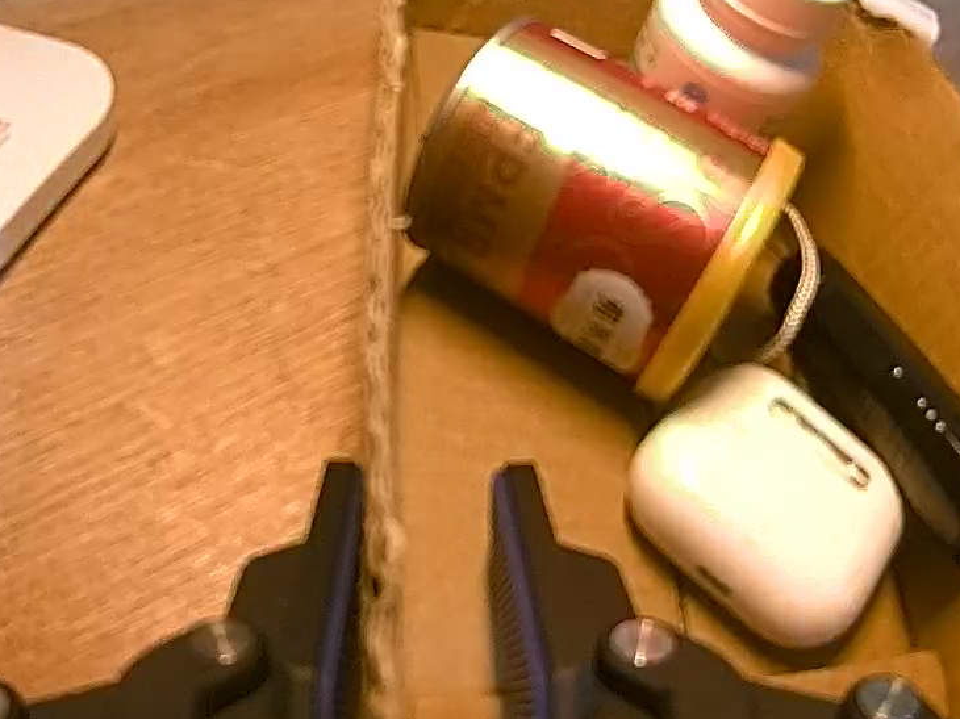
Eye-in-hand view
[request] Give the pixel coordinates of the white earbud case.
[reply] (760,498)
